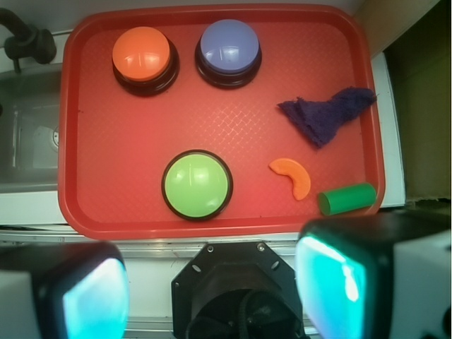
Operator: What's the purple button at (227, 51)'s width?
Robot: 7.6 centimeters
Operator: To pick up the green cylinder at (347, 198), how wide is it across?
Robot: 3.1 centimeters
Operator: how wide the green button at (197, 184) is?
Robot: 8.1 centimeters
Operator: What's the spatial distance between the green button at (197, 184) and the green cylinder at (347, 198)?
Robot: 18.2 centimeters
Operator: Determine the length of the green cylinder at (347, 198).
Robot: 7.2 centimeters
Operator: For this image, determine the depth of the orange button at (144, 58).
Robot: 27.7 centimeters
